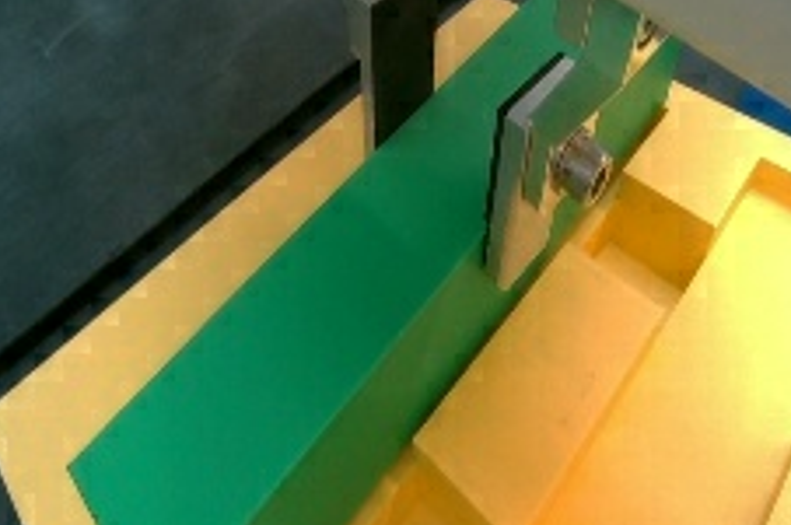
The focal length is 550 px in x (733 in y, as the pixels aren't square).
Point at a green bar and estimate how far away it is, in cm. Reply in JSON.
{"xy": [236, 470], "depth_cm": 10.2}
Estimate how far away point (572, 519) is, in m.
0.137
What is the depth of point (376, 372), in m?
0.113
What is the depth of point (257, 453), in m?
0.103
